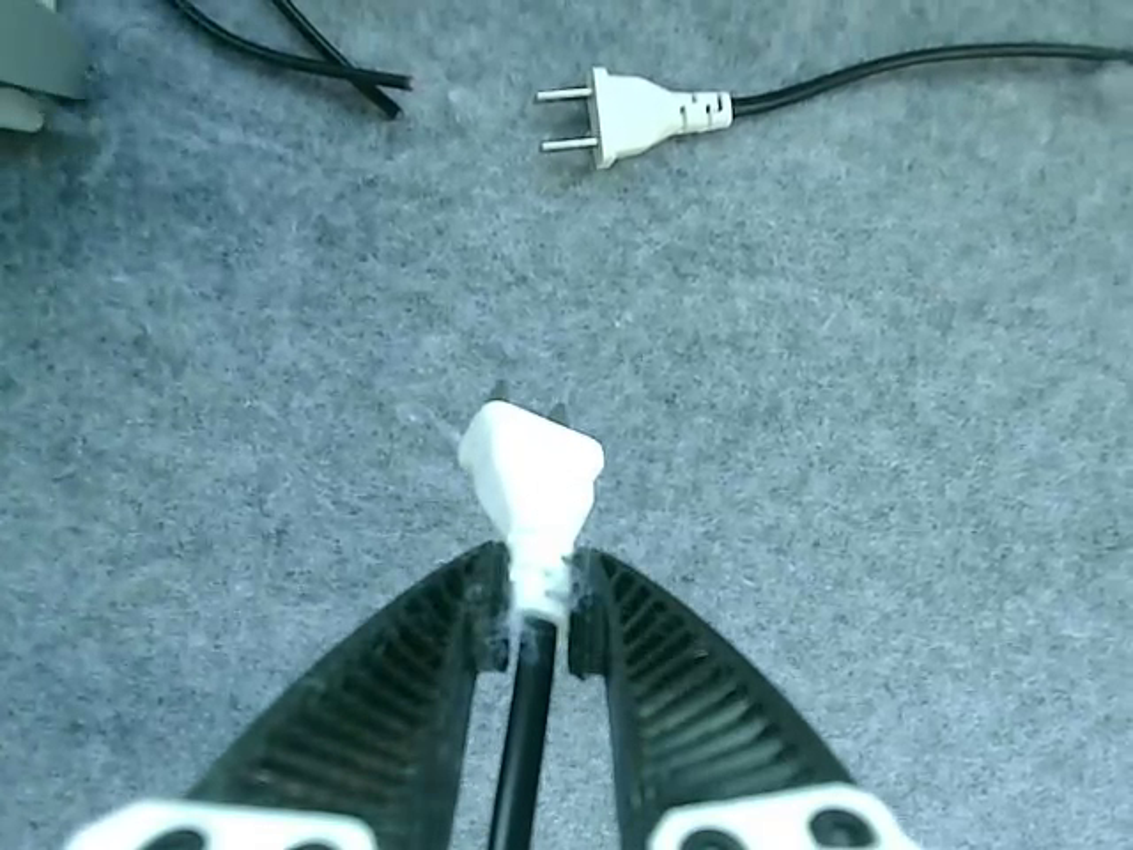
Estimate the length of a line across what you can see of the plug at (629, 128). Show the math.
Actual size ≈ 2.0 cm
Edge pixels: (624, 158), (640, 78)
Size in pixels = sqrt((640 - 624)^2 + (158 - 78)^2) = 82 px
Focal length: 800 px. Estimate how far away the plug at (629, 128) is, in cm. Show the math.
Distance = focal length * actual size / size in pixels = 800 * 2.0 / 82 = 19.5 cm
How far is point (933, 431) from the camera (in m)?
0.237
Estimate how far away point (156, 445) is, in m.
0.214
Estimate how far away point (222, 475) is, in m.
0.217
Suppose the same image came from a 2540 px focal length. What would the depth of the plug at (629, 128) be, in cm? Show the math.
Distance = focal length * actual size / size in pixels = 2540 * 2.0 / 82 = 62.0 cm
